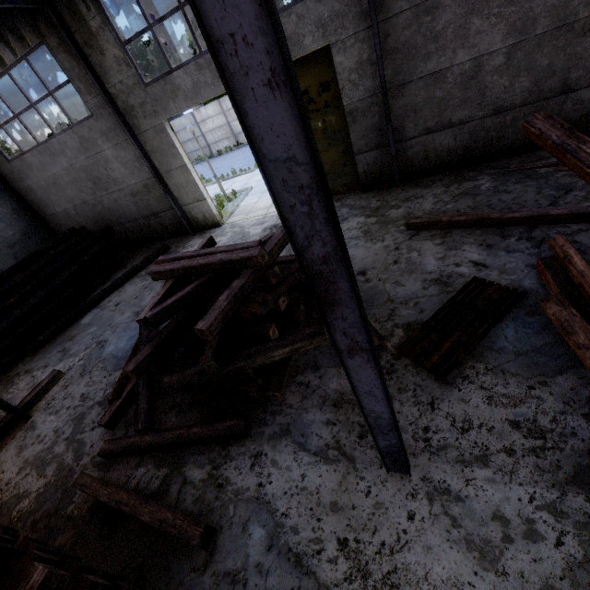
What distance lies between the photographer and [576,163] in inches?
129

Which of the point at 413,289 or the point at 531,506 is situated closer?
the point at 531,506

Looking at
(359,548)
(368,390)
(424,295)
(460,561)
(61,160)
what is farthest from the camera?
(61,160)

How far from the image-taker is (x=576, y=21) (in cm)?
600

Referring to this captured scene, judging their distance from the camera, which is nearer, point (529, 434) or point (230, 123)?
point (529, 434)

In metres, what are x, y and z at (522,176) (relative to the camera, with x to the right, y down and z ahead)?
(5.38, -2.81, 6.99)

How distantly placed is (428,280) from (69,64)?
12.0 metres

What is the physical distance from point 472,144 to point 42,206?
17.1 metres

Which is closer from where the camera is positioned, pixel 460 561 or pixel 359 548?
pixel 460 561

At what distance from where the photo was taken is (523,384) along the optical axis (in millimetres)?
3617

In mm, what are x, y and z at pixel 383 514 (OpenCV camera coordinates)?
(949, 2345, 3146)

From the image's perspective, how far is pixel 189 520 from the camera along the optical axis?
140 inches

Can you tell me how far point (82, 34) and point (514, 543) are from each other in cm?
1373

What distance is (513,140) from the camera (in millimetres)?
7574

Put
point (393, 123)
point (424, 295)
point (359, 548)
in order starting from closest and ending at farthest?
1. point (359, 548)
2. point (424, 295)
3. point (393, 123)

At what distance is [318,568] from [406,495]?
3.80 feet

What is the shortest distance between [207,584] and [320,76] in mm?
10215

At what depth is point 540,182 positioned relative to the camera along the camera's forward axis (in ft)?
21.5

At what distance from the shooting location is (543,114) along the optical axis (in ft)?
12.0

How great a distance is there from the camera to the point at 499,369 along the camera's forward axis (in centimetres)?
386

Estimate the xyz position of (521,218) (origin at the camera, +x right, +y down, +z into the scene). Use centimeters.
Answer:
(432, -145, 564)

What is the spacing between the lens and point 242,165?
19.6m

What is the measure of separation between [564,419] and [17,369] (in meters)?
12.4
